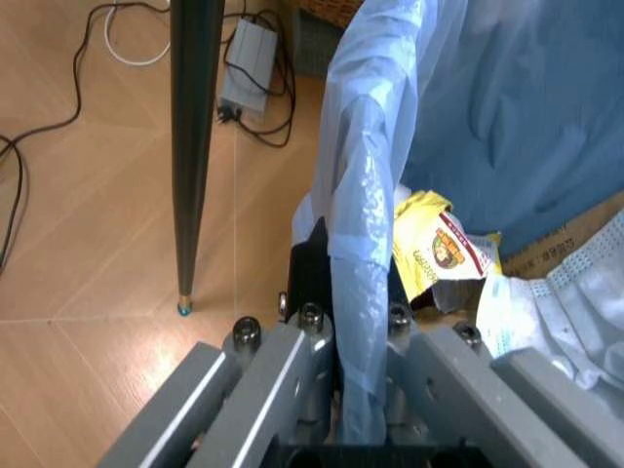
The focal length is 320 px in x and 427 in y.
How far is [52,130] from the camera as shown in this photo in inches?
31.03

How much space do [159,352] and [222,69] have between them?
2.062ft

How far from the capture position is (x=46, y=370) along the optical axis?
2.127 feet

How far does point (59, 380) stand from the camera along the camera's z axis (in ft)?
2.131

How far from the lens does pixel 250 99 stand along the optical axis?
3.025 ft

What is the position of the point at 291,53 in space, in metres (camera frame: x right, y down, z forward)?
(-0.063, -0.457, 1.056)

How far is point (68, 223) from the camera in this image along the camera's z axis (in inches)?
29.04

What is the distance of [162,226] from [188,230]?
1.154 ft

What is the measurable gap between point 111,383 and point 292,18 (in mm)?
966

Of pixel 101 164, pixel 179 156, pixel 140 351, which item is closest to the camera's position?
pixel 179 156

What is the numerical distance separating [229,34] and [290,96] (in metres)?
0.245

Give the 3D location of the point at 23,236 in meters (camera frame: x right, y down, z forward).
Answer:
(-0.646, 0.001, 0.707)

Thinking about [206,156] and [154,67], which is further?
[154,67]

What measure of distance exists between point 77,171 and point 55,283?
21.5 centimetres

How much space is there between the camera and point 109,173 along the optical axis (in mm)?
794

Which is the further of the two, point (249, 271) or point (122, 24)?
point (122, 24)

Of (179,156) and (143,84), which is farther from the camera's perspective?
(143,84)

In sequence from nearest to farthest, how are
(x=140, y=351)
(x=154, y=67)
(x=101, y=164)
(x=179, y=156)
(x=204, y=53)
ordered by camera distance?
(x=204, y=53) → (x=179, y=156) → (x=140, y=351) → (x=101, y=164) → (x=154, y=67)

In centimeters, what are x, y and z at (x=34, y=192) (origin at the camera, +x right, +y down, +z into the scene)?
(-64.9, -7.6, 73.8)

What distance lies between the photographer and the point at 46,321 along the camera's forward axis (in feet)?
2.206

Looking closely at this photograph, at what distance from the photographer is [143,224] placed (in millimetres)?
780

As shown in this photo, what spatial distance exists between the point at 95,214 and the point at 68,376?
28.0 cm

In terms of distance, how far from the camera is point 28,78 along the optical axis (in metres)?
0.811
